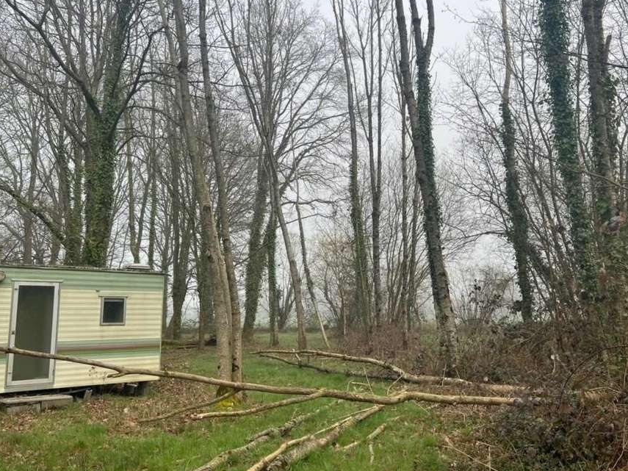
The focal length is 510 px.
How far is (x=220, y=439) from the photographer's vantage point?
633cm

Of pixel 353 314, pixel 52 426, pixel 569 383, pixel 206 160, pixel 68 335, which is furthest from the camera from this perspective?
pixel 353 314

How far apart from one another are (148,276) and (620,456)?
9451 millimetres

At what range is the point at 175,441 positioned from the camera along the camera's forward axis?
20.5ft

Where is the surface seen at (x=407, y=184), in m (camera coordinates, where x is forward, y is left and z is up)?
(23.04, -4.24, 2.30)

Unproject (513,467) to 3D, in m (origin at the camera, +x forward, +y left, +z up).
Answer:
(4.55, -1.79, -2.08)

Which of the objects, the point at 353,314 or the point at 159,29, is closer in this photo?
the point at 159,29

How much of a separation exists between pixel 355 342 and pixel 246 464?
38.1 feet

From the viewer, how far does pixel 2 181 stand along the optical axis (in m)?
17.1

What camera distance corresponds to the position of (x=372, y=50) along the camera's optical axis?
20526 mm

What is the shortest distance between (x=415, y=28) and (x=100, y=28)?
1003 centimetres

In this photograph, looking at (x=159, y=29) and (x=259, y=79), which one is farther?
(x=259, y=79)

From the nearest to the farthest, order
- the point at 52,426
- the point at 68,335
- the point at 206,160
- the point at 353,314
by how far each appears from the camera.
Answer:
the point at 52,426 < the point at 68,335 < the point at 206,160 < the point at 353,314

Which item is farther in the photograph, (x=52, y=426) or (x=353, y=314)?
(x=353, y=314)

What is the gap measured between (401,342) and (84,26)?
1352cm

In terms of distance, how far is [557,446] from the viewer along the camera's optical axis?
4481mm

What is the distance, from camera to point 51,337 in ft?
32.3

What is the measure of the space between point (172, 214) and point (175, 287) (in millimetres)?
3092

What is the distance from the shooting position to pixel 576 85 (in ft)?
37.4

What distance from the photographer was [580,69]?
10193mm

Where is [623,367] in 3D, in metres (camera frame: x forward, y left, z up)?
(4.51, -2.77, -1.18)

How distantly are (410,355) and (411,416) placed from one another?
4.63 metres

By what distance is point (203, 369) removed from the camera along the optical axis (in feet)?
44.8
